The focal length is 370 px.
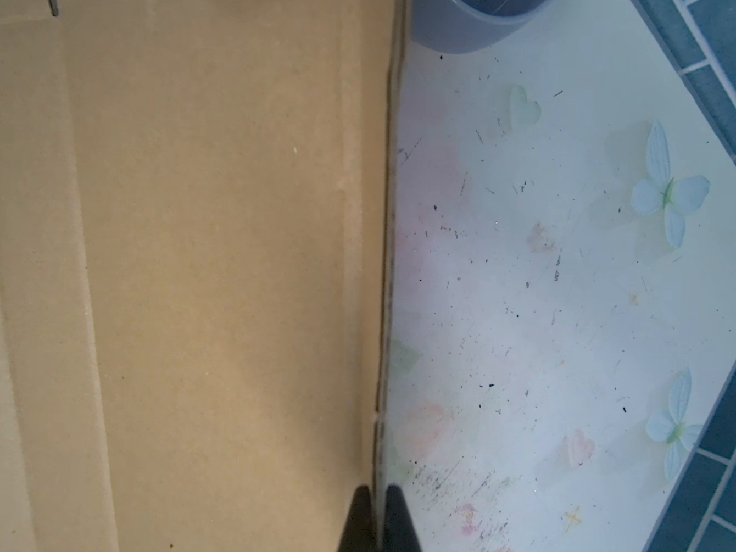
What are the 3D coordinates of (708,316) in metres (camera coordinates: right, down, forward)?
(0.390, 0.044, 0.421)

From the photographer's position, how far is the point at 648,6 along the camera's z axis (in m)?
0.380

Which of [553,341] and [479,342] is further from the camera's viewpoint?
[553,341]

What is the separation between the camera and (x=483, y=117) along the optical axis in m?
0.305

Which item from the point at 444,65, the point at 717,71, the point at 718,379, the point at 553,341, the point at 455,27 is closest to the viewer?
the point at 455,27

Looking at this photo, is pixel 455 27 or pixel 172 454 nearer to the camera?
pixel 172 454

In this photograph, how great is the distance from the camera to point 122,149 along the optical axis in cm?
13.6

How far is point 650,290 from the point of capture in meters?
0.384

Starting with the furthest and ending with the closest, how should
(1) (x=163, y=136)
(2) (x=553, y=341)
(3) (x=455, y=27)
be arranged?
(2) (x=553, y=341), (3) (x=455, y=27), (1) (x=163, y=136)

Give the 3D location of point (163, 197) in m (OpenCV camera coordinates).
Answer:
(-0.073, -0.026, 0.134)

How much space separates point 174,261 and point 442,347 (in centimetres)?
22.2

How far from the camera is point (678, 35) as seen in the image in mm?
382

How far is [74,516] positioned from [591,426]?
1.349 ft

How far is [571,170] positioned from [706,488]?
1.360 feet

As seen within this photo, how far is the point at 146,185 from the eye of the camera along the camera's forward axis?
0.442ft

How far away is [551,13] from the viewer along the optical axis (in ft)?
1.059

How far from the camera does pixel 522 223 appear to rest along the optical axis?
0.323 m

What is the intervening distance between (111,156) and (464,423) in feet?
0.972

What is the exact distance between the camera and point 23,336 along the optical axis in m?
0.156

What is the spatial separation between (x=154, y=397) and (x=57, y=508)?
84 mm

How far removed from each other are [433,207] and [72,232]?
0.742ft

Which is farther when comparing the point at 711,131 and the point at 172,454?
the point at 711,131

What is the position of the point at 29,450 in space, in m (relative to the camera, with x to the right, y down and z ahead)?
(-0.154, 0.074, 0.167)
